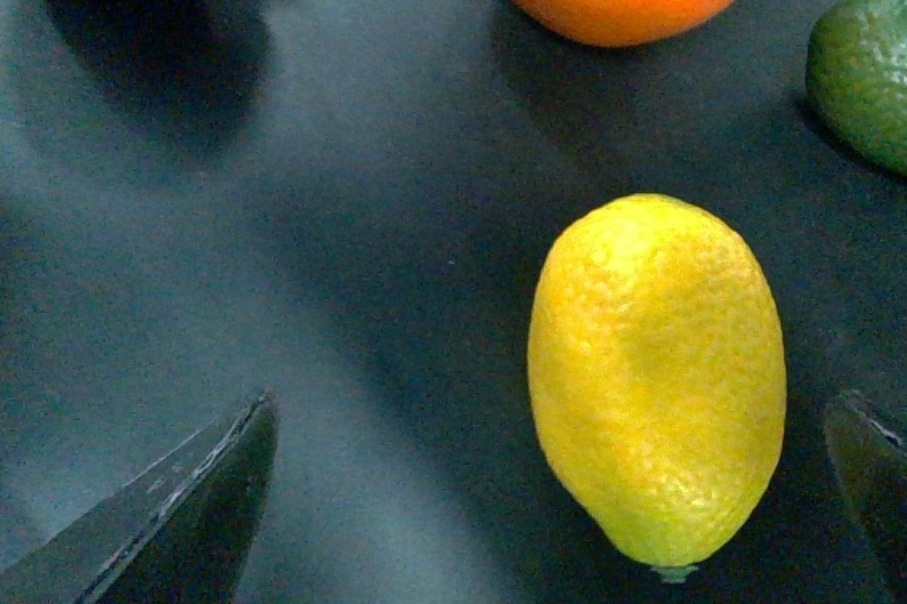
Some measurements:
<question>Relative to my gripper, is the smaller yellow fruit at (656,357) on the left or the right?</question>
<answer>right</answer>
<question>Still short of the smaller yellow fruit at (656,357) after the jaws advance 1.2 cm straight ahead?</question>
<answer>yes</answer>
